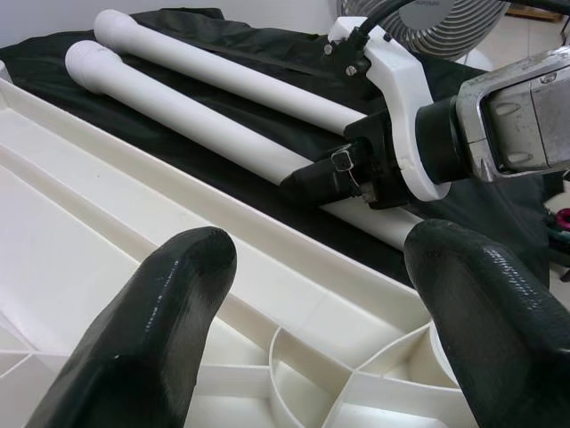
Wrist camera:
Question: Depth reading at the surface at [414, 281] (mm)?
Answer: about 99 mm

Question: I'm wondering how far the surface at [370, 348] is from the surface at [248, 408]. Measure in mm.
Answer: about 64 mm

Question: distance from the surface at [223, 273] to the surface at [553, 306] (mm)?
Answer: about 69 mm

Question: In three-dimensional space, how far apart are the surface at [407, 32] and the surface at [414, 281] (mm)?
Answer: about 490 mm

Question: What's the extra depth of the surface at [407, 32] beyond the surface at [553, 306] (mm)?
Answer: about 432 mm

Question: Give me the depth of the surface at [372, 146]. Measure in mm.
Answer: about 205 mm

